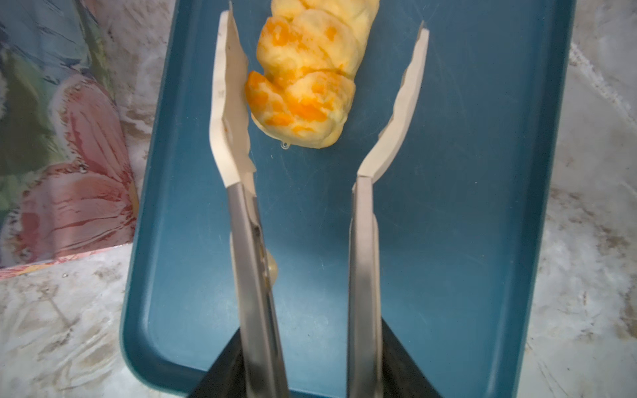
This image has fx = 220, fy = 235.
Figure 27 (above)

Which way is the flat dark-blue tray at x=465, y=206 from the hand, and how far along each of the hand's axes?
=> right by 0.110 m; up by 0.010 m; forward by 0.077 m
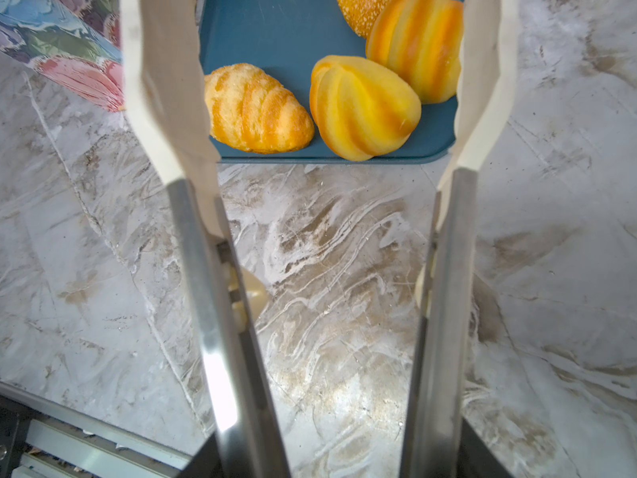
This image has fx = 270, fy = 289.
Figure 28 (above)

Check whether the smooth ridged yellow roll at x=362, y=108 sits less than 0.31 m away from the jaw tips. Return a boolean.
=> true
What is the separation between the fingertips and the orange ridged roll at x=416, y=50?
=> 0.192 m
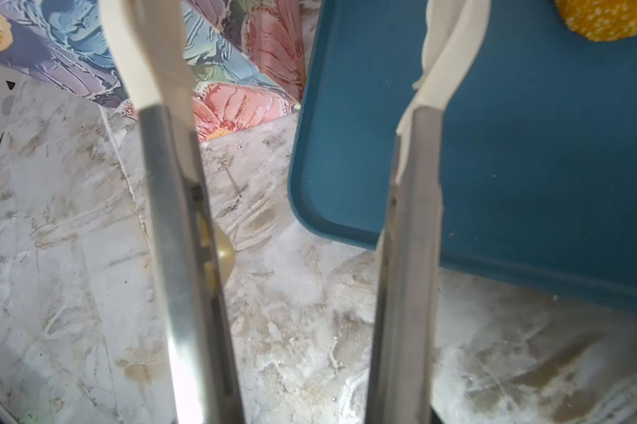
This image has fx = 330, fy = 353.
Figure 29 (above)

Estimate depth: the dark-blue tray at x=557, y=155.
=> 0.166 m
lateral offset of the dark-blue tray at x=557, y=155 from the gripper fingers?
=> right by 0.128 m
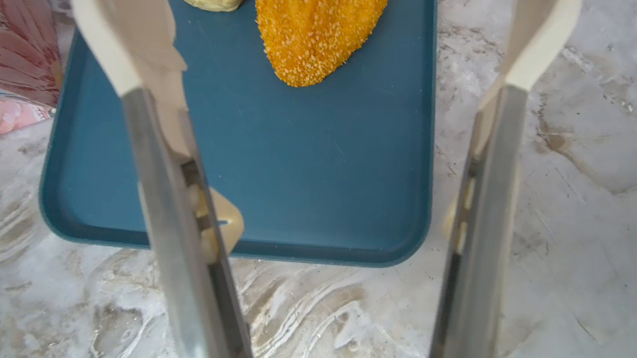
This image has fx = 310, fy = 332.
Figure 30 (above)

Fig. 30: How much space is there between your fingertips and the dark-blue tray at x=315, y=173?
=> 0.135 m
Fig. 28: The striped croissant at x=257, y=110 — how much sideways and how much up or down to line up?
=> left by 0.066 m; up by 0.076 m
